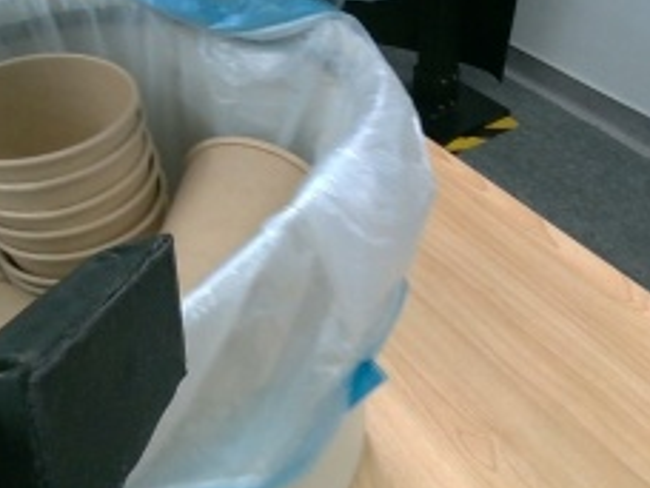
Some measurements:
### What depth would a depth sensor at the camera report for the spot at column 220, row 84 (cm)? Round it.
27

### distance from camera to the spot at column 537, row 126 (cm)? Round it.
162

### Tell me if the spot at column 89, row 341 is farther away than the spot at column 155, row 87.
no

### Of the spot at column 297, row 341 and the spot at column 446, row 112, which is a longer way from the camera?
spot at column 446, row 112

